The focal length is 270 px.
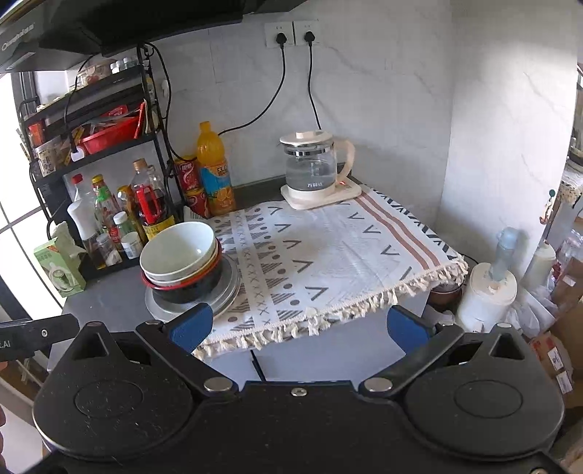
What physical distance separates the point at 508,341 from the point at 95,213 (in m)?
0.81

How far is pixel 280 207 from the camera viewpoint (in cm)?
77.9

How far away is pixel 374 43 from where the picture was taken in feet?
2.33

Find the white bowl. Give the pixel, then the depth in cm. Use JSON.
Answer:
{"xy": [179, 248], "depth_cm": 50.8}

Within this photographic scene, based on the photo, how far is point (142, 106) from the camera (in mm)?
479

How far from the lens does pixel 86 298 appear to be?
53.8cm

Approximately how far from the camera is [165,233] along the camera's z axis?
0.50 meters

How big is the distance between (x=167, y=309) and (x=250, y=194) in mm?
491

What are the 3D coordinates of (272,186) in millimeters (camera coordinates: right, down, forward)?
(-87, -177, 863)

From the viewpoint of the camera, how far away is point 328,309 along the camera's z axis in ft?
1.57

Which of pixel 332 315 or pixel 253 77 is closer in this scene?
pixel 332 315

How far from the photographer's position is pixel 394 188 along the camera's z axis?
108.3 centimetres

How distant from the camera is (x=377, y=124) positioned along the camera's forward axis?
2.924 ft

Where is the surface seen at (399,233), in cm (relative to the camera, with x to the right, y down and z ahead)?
(24.8, -1.9, 63.5)

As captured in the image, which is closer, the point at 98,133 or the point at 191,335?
the point at 191,335

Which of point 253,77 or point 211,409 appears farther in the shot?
point 253,77

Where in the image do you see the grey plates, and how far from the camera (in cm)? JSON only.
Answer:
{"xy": [226, 288], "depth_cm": 47.6}

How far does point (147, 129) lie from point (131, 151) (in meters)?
0.21

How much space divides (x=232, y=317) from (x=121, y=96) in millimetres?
645
